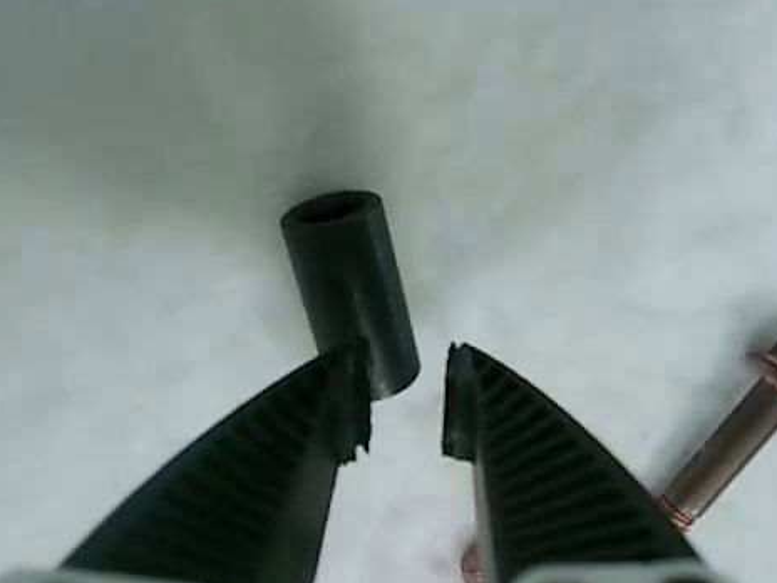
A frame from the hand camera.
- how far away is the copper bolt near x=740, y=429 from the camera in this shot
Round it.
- Approx. 7 inches
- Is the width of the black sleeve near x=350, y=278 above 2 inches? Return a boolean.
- False
